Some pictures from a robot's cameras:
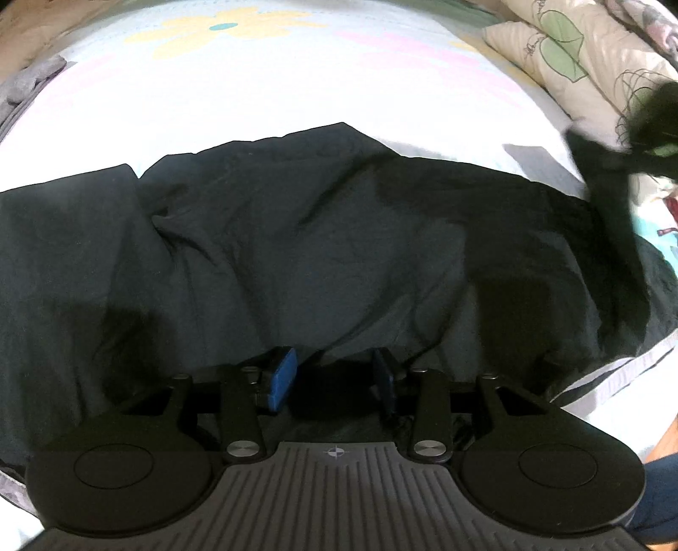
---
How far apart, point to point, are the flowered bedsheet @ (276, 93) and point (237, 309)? roughly 249 mm
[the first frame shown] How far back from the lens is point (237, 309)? roughly 143 mm
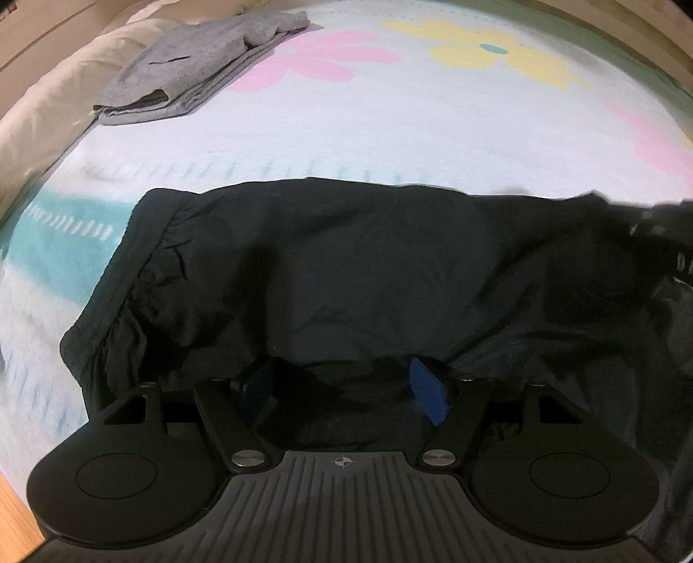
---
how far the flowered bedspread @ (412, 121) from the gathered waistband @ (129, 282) roughly 259 mm
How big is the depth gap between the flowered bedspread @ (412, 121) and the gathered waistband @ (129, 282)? roughly 116 mm
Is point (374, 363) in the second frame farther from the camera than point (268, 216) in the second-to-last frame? no
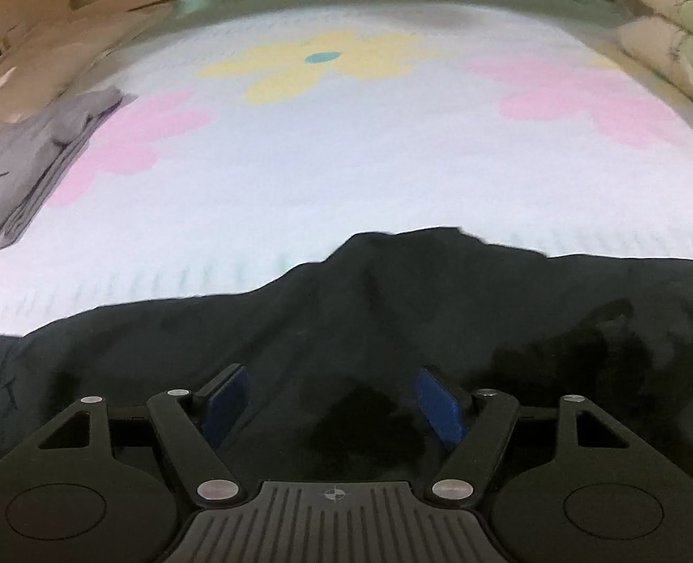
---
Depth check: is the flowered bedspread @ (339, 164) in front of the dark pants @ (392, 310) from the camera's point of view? no
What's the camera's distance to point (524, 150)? roughly 337 mm
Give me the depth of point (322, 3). roughly 726 mm
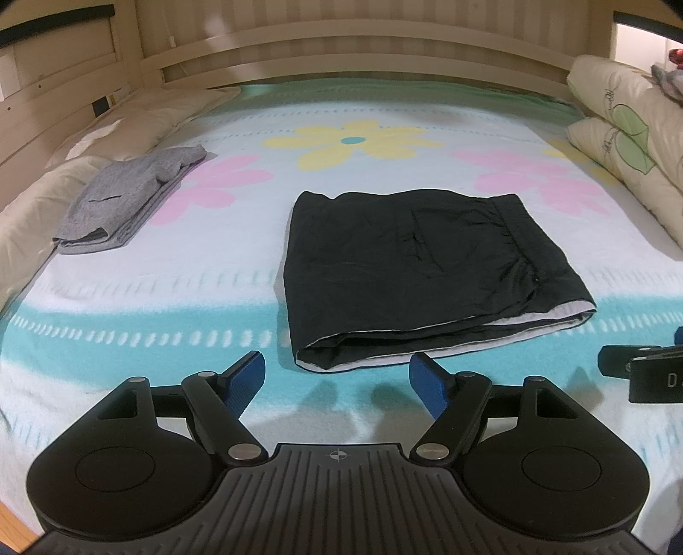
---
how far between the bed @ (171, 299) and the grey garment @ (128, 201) roughly 245 mm
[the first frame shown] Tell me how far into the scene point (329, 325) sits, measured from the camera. roughly 145 mm
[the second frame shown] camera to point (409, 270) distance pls roughly 148 mm
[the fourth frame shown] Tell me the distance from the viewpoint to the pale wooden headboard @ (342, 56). roughly 959 mm
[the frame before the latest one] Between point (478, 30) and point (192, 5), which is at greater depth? point (192, 5)
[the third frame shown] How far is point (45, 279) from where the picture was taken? roughly 281 mm
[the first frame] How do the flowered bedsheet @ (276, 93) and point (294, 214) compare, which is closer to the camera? point (294, 214)
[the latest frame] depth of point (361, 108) roughly 782 mm
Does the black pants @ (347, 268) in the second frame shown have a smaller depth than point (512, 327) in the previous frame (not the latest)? yes
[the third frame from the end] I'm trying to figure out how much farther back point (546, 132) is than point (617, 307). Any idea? roughly 135 mm
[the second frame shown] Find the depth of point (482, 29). roughly 432 mm
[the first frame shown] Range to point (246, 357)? roughly 135 mm
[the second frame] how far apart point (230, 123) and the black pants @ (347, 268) roughly 224 mm
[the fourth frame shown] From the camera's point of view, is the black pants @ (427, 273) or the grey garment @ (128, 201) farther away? the grey garment
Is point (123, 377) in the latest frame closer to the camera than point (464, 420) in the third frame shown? no
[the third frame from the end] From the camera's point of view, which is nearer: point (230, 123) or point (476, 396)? point (476, 396)
